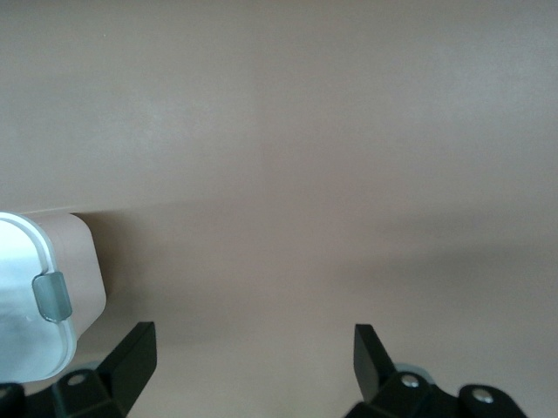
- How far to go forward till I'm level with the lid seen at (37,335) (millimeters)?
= 267
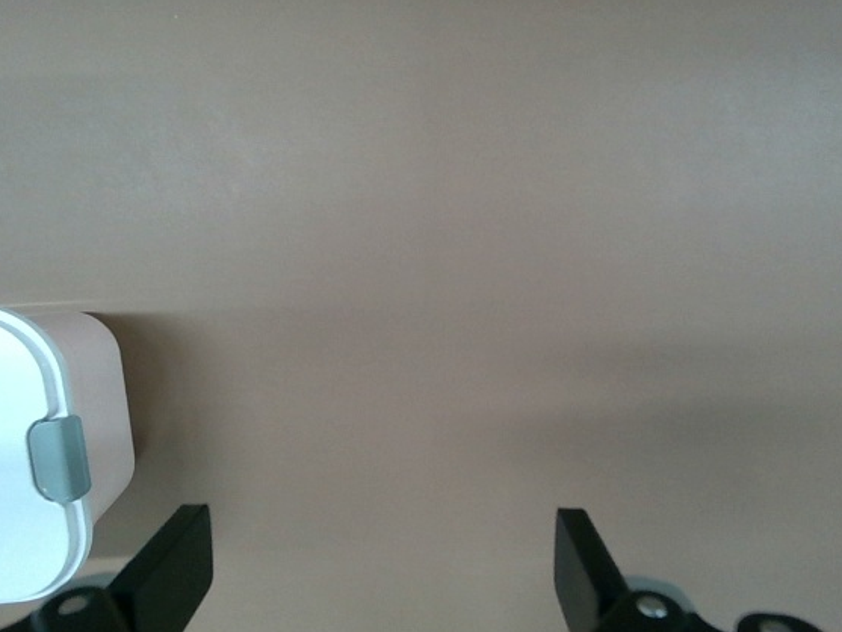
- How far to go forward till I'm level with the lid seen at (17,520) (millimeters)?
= 267
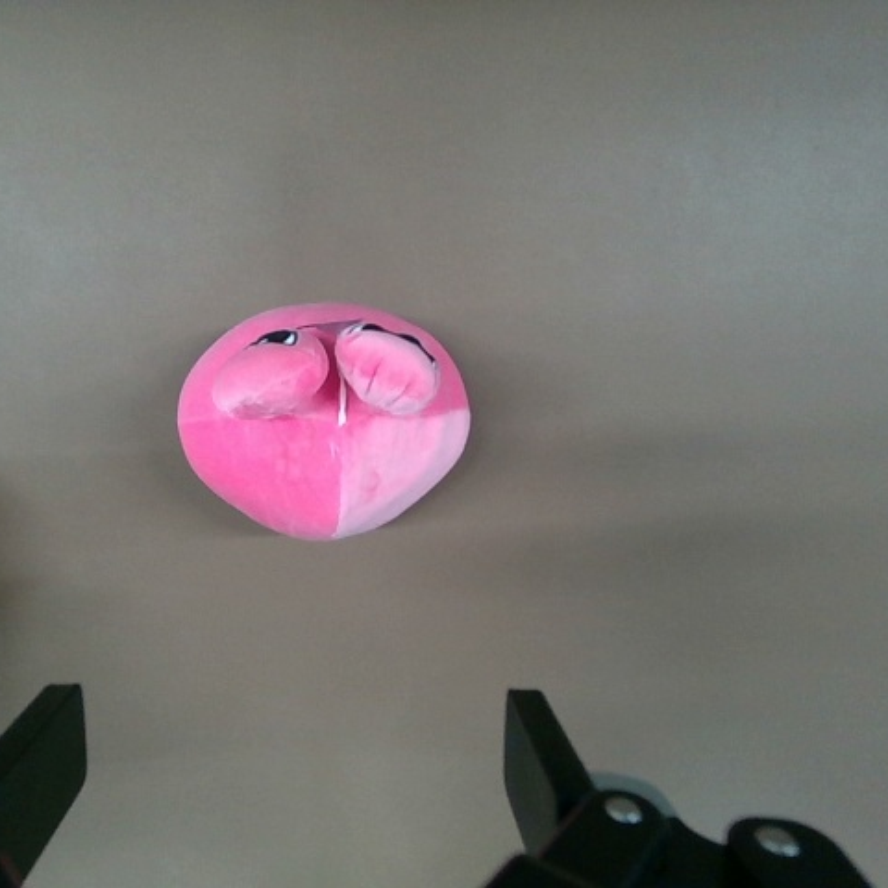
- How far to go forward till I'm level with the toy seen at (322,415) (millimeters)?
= 226
